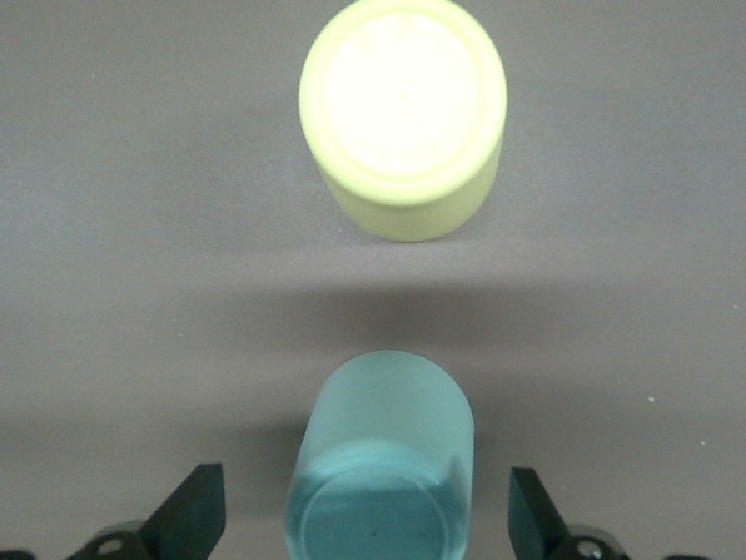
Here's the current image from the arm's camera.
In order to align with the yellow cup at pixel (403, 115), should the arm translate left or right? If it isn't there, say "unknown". right
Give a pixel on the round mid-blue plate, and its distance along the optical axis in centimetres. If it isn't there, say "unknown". unknown
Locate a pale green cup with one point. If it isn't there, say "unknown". (382, 487)
